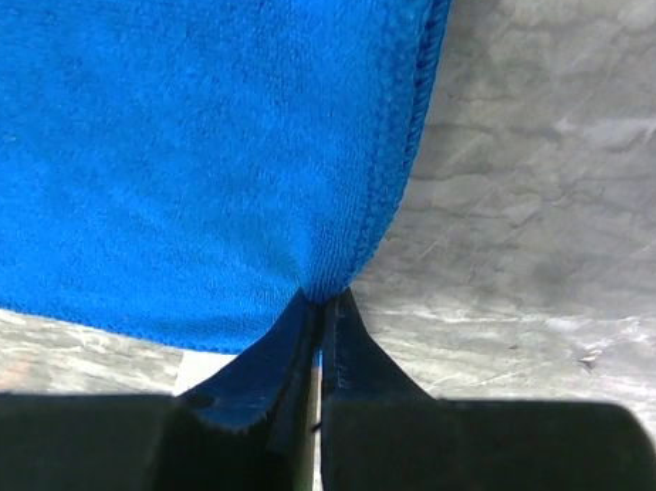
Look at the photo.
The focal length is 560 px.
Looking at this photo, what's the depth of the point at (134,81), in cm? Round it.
10 cm
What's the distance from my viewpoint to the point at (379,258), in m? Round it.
0.14 m
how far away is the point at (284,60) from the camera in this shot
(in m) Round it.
0.09 m
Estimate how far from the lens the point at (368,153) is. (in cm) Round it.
11 cm
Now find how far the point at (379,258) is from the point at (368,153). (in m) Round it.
0.04 m
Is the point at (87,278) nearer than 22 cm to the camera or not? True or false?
true
